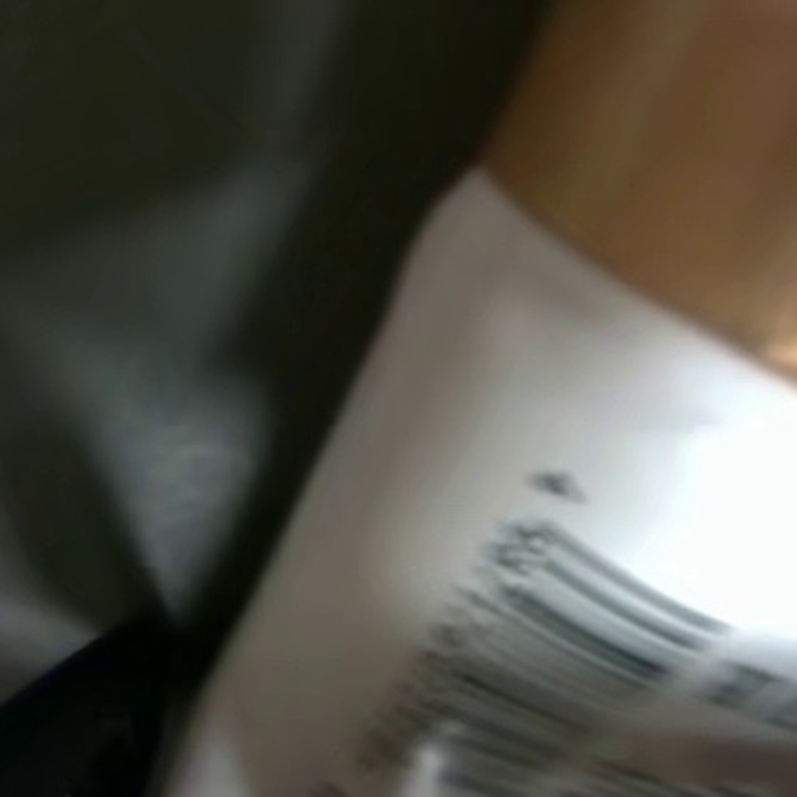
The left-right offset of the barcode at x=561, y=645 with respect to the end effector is 1.2 cm right.
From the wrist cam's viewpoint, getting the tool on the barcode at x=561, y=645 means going up.
